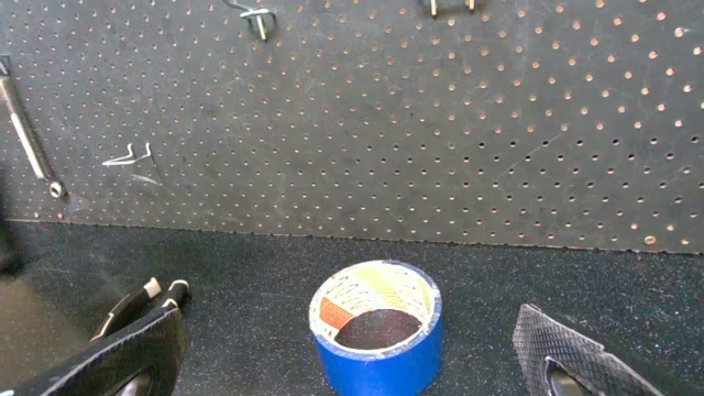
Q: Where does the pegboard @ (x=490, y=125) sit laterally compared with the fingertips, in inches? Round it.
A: 4 in right to line up with the pegboard @ (x=490, y=125).
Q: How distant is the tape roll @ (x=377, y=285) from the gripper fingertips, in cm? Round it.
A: 19 cm in a straight line.
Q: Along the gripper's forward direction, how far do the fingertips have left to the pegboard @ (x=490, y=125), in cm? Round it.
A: About 23 cm along the axis.
